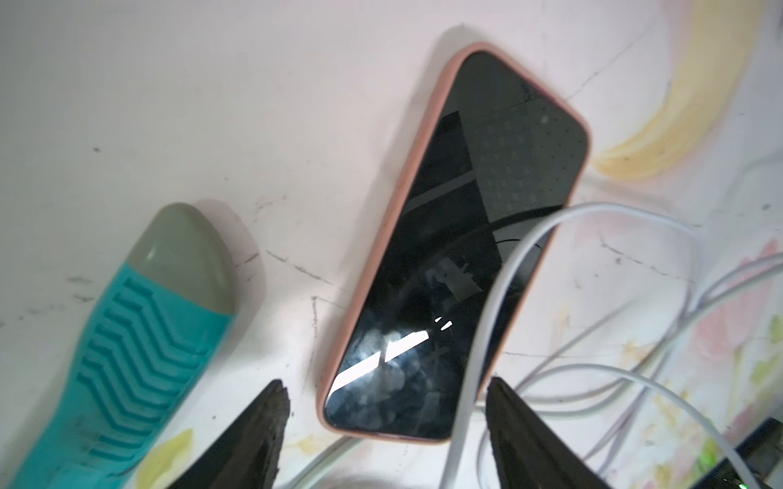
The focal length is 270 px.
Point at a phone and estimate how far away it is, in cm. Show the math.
Pixel: (501, 145)
Endpoints: (386, 438), (530, 74)
Apparent size = √((530 - 386)² + (438 - 74)²) = 391 px
Physical size ≈ 14.6 cm
Distance from the camera = focal length · physical size / apparent size = 270 · 14.6 / 391 = 10.1 cm
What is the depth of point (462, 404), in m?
0.125
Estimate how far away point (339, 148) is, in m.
0.093
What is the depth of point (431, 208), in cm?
9.9
